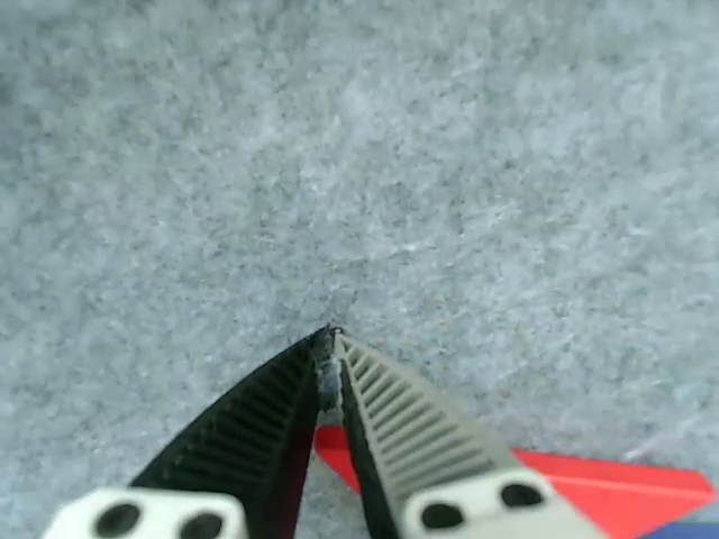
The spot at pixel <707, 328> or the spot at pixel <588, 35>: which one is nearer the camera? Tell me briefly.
I'd say the spot at pixel <588, 35>.
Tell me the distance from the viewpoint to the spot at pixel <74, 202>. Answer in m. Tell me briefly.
Looks like 0.106 meters.
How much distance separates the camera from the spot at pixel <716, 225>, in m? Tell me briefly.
Somewhere near 0.102 meters.
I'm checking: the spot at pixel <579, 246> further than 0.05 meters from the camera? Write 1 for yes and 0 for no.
1
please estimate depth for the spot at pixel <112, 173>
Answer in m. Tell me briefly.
Somewhere near 0.103 meters.
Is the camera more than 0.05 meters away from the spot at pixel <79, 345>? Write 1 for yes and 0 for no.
1
